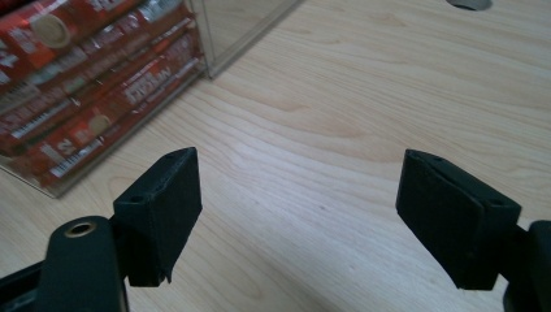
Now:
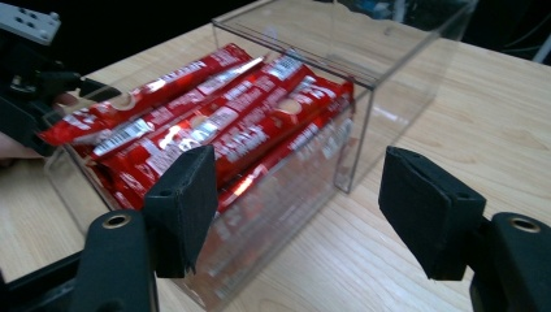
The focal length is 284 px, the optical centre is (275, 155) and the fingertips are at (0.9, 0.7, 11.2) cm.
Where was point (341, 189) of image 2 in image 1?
[203, 76]
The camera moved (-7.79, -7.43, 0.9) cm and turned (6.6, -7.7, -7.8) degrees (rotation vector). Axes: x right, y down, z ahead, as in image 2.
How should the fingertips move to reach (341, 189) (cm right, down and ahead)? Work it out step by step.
In image 1: (203, 76)
Lens distortion: small
Corrected for the turn = (203, 76) rotated by (-6.6, 7.7, 7.8) degrees = (252, 106)
Disparity in x = 252 - 341 = -89 px
Pixels from centre = 252 - 275 = -23 px
Depth = (focal length × move right - pixels from centre × move ahead) / disparity = (284 × (-7.79) - (-23) × 0.9) / (-89) = (-2212.36 - (-20.7)) / (-89) = -2191.66 / (-89) = 24.6 cm
Right of the camera = (x - centre x) × depth / focal length = (341 - 275) × 24.6 / 284 = 5.7 cm
Down from the camera = (y - centre y) × depth / focal length = (189 - 155) × 24.6 / 284 = 2.9 cm
From the fingertips = (right, down, depth) - fingertips = (5.7, 2.9, 24.6) - (0.9, 0.7, 11.2) = (4.8, 2.2, 13.4) cm
Between the fingers? no
